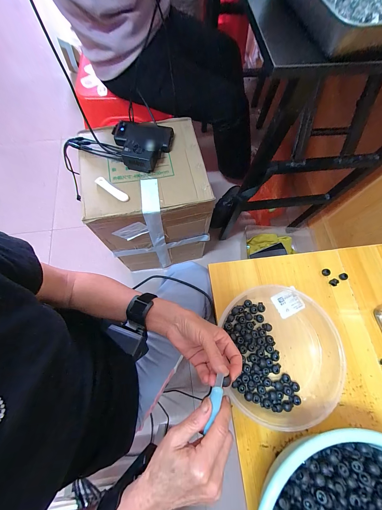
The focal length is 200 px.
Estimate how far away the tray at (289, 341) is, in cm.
38.0
